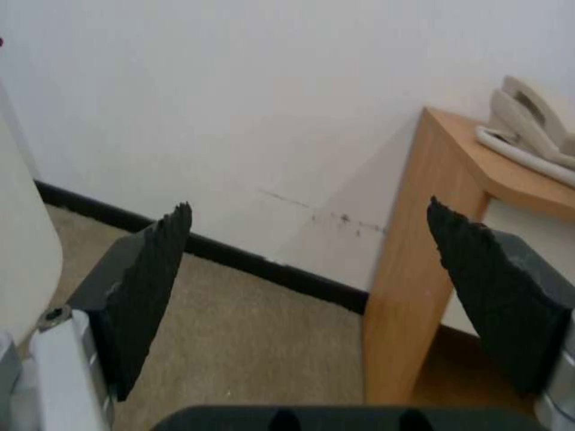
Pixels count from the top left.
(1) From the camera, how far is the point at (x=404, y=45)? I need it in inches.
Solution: 22.3
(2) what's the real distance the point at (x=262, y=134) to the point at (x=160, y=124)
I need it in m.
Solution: 0.264
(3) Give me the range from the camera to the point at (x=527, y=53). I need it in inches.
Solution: 21.0
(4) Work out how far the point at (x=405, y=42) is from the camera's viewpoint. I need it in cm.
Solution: 56.5
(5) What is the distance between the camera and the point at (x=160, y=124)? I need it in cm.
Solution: 72.9
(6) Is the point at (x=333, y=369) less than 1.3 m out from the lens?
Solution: Yep.
